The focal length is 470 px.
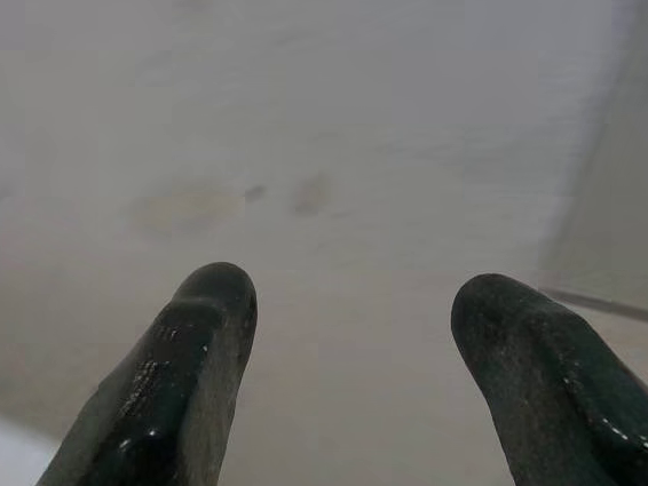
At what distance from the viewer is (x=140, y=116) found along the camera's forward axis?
32.2 cm

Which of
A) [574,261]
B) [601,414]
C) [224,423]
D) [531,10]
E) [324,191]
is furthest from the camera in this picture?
[324,191]

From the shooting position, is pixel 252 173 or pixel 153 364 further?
pixel 252 173

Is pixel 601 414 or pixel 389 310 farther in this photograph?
pixel 389 310

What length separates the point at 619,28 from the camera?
0.22m

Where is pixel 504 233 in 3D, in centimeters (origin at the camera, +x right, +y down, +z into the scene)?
(10.3, -0.5, 26.6)

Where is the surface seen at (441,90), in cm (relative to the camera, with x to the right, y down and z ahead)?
(6.3, -8.2, 25.2)

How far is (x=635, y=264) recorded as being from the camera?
246 mm

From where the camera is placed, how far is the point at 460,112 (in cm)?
25.3

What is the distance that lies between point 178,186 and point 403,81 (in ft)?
0.57

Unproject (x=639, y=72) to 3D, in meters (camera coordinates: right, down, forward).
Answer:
(0.148, -0.080, 0.219)

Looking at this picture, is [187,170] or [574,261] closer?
[574,261]

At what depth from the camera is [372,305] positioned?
31.1cm

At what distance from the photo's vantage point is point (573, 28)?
22.3 cm

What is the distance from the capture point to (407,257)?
292 millimetres

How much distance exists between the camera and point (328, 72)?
0.884 feet

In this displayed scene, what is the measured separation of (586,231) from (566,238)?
11mm

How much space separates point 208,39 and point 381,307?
20.1 cm

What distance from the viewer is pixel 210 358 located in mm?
67

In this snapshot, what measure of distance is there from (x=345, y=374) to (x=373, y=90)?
197mm

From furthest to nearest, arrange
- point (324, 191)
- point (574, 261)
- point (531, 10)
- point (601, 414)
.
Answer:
point (324, 191) → point (574, 261) → point (531, 10) → point (601, 414)

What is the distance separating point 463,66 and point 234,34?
0.14 meters

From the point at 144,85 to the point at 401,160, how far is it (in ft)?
0.59
